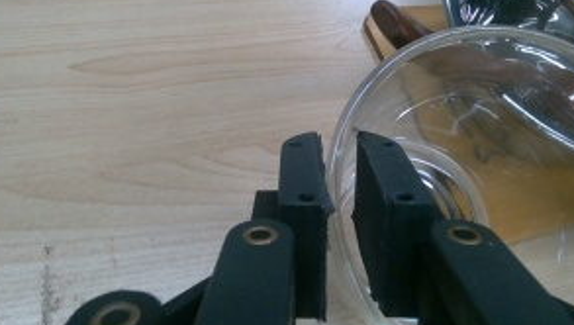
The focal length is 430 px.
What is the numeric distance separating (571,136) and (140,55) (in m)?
0.18

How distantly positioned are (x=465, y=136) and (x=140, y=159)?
13.8 cm

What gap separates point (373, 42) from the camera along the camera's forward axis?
222 millimetres

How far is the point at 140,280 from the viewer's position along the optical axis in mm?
147

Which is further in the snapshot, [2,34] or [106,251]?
[2,34]

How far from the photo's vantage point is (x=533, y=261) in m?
0.17

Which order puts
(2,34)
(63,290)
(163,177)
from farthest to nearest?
(2,34)
(163,177)
(63,290)

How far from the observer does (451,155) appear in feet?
0.60

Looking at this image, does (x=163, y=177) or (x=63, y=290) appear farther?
(x=163, y=177)

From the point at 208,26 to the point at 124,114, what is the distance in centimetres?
6.5

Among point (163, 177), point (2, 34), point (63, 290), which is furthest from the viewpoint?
point (2, 34)

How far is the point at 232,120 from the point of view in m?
0.18

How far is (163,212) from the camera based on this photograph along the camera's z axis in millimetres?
160

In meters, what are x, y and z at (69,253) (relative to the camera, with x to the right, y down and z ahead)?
(-0.074, 0.031, 0.148)

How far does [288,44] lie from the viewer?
0.700 feet

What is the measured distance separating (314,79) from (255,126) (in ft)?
0.13

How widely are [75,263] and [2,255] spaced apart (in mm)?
23

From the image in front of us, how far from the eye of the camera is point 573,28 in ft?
0.61

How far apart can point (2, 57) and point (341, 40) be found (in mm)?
157

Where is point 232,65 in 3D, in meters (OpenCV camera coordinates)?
(-0.026, -0.046, 0.200)

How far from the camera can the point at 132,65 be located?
0.19 metres

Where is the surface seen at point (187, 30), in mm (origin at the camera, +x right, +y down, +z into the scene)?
(-49, -65, 206)

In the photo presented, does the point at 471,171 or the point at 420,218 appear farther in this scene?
the point at 471,171
